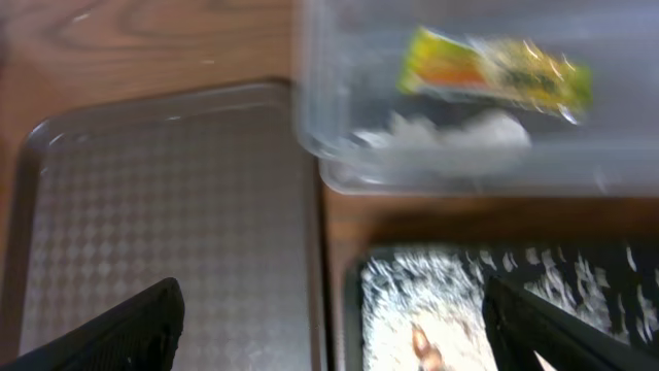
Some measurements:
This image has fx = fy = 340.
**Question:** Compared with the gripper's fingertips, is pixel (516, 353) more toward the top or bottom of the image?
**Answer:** bottom

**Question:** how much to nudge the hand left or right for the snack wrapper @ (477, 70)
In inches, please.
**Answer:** 4.4 in right

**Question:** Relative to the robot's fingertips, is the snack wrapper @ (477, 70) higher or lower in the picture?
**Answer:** higher

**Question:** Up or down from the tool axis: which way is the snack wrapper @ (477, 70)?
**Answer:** up

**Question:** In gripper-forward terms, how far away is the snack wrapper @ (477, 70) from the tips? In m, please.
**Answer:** 0.189 m

